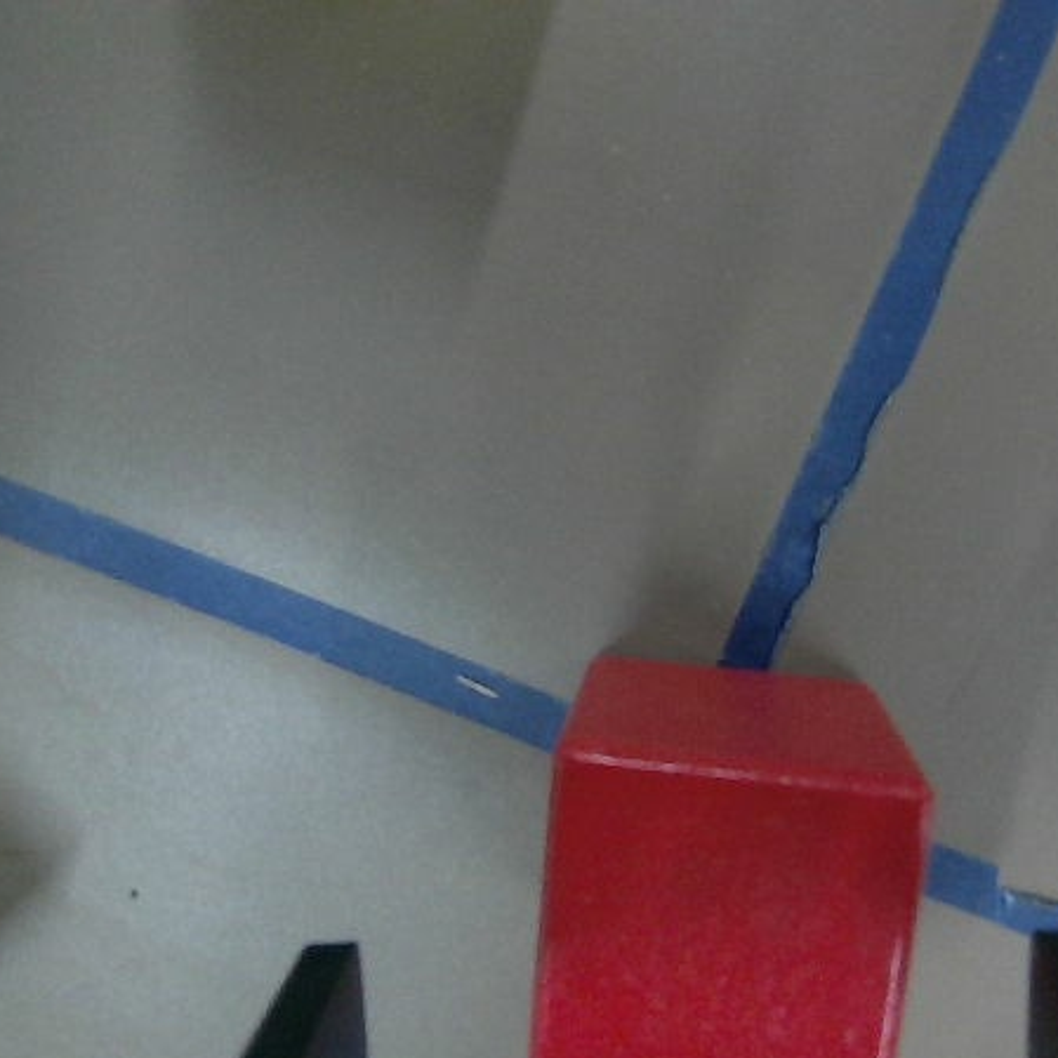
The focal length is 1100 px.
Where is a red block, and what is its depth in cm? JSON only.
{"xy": [736, 858], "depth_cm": 14.1}
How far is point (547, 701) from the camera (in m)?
0.19
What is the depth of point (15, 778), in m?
0.20
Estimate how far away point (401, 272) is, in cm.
18.0
